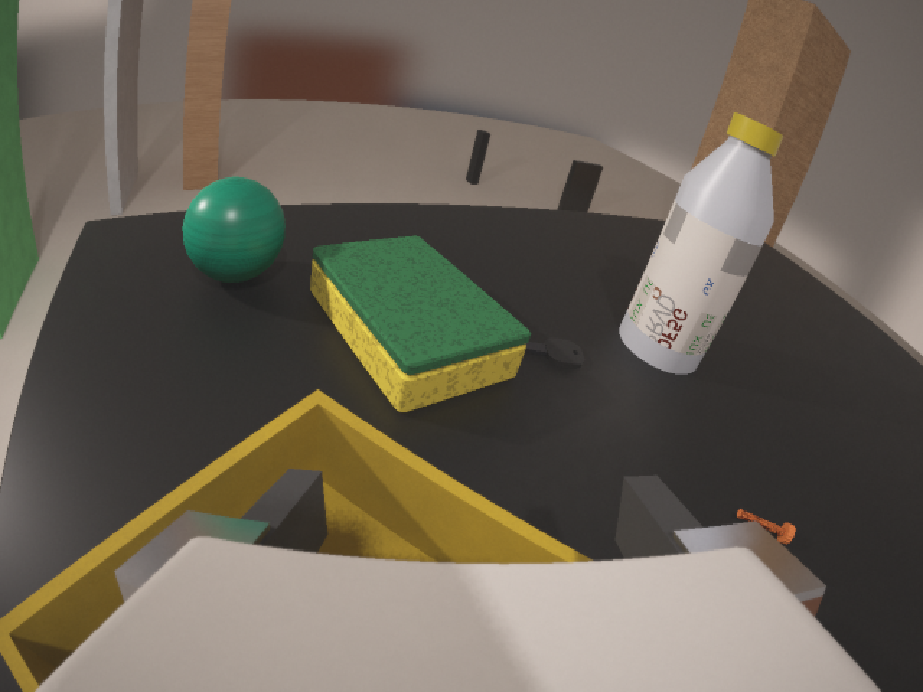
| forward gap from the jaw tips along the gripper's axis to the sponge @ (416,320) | 95 mm. |
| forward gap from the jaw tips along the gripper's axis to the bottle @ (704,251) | 128 mm. |
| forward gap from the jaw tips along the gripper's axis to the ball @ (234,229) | 103 mm. |
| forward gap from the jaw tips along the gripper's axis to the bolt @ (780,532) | 57 mm. |
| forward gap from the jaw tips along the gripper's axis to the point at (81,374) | 49 mm. |
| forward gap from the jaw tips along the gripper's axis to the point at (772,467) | 104 mm. |
